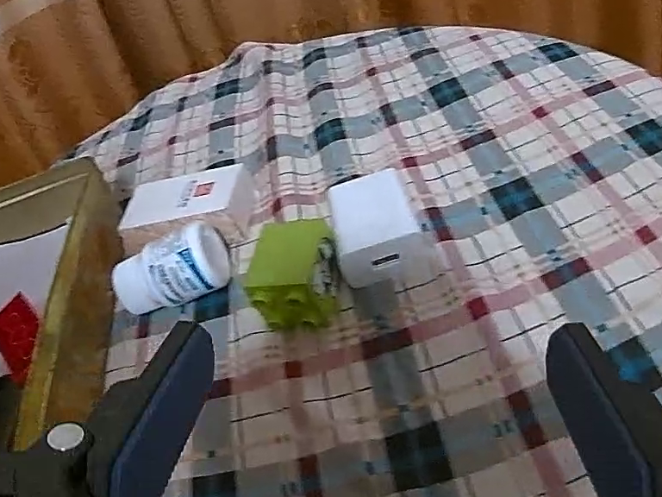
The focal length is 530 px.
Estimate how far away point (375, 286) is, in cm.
23.9
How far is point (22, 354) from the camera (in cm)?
21.2
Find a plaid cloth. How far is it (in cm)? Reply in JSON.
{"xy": [459, 413], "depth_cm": 18.1}
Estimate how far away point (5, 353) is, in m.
0.214
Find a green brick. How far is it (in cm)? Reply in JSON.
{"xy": [295, 275], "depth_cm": 21.4}
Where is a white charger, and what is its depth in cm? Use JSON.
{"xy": [377, 241], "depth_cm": 23.1}
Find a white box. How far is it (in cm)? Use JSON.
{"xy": [191, 202], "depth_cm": 28.3}
